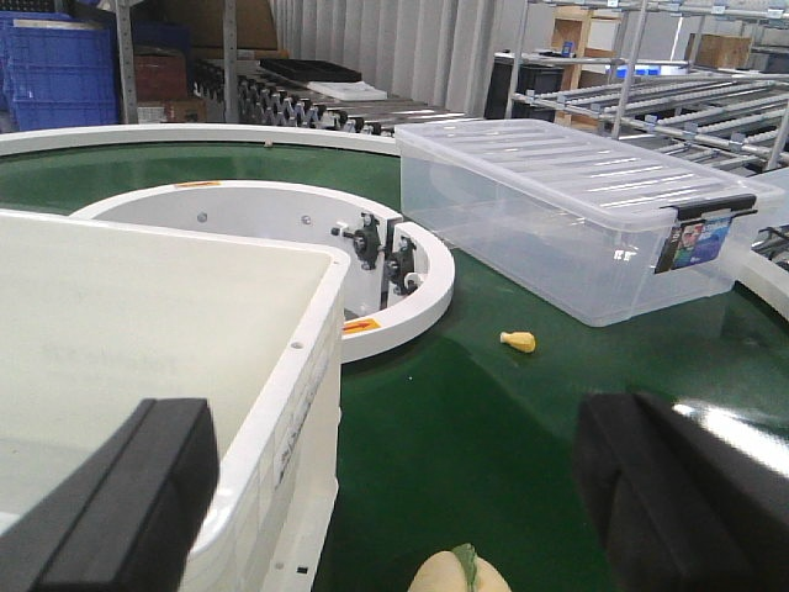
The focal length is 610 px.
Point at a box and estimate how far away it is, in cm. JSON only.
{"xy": [582, 216], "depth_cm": 80.6}
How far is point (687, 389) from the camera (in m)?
0.711
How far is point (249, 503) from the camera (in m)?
0.256
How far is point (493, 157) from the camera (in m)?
1.043
